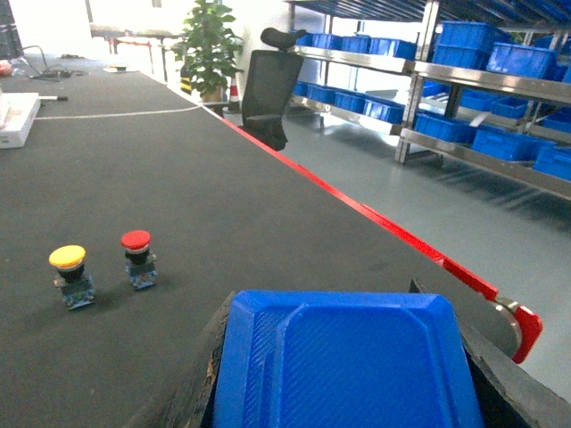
> I wonder if the spot at pixel 149,164 is further away from the camera than the spot at pixel 442,405.
yep
> Give the depth of the spot at pixel 260,358 relative to the camera. Reply in plain English.
Looks like 6.7 cm.
> How much further from the lens than the spot at pixel 282,362 is the spot at pixel 98,275? Reply in plain English.
Just about 45.5 cm.
> Checking: how far is the spot at pixel 253,225 from my camera right now? Reply in plain English.
Roughly 69.3 cm.
